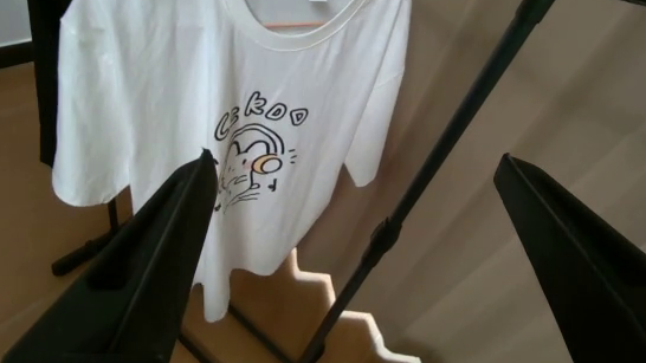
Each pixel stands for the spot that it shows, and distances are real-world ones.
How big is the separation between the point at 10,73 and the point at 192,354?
1401 millimetres

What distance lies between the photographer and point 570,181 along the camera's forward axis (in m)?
0.714

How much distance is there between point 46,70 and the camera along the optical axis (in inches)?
22.48

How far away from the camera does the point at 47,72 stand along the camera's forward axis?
57.5 cm

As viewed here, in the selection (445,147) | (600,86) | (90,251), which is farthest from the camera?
(90,251)

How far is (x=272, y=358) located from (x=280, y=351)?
31mm

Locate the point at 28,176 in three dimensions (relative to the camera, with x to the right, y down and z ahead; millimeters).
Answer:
(-1000, -16, 1287)

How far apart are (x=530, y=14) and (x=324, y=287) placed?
1.116 m

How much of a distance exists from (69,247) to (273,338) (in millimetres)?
686

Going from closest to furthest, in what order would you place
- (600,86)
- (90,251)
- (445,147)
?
(445,147), (600,86), (90,251)

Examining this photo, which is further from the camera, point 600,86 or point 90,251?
point 90,251

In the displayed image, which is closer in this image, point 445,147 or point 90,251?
point 445,147

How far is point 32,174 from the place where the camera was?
1293 mm

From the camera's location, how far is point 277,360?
112.3 cm

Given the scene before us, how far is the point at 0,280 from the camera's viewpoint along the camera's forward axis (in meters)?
1.045

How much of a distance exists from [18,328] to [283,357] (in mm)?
704

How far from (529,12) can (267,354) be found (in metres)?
1.104

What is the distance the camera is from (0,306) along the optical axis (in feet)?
3.289

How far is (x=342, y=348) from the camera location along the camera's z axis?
118.1cm

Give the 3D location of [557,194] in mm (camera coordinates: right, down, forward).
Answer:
(71, 4, 113)

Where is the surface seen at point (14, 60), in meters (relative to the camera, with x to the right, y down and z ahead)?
(-1.308, -0.513, 1.611)

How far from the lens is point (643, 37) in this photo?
531 mm
